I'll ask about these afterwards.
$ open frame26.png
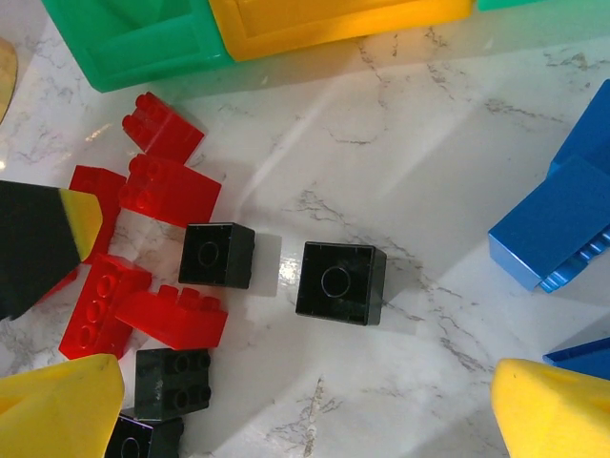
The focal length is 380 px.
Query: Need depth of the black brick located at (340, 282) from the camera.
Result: 6.1in
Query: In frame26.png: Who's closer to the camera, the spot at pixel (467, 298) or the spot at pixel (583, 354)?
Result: The spot at pixel (583, 354)
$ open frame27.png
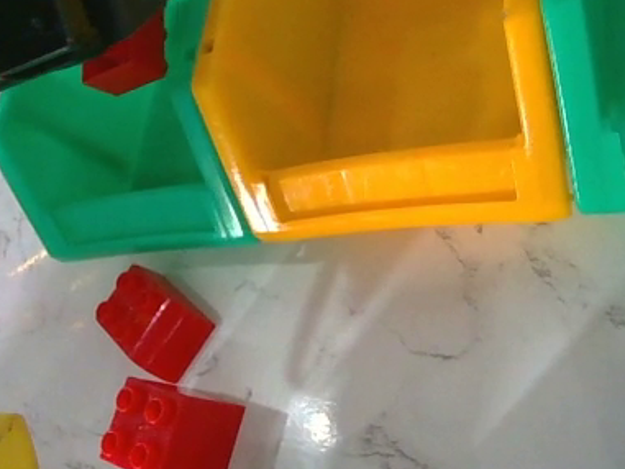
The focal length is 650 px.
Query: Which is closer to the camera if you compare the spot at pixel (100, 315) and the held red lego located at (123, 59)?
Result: The held red lego located at (123, 59)
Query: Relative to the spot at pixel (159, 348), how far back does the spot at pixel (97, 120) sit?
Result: 1.8in
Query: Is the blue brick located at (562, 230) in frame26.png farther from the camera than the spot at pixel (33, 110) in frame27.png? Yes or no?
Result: No
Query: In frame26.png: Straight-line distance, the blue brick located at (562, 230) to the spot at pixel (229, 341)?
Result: 6.2in
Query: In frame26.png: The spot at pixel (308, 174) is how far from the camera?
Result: 7.8in
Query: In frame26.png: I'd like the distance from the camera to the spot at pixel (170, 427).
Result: 7.4in
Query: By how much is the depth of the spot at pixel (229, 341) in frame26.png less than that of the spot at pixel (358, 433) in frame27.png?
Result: 1.7in
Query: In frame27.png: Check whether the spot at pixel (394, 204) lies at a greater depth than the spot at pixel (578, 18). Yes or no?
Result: Yes
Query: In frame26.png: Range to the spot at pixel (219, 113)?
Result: 9.4in
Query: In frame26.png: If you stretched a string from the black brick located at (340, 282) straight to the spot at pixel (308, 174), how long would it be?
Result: 2.7in
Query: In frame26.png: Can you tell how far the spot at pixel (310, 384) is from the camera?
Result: 6.8in
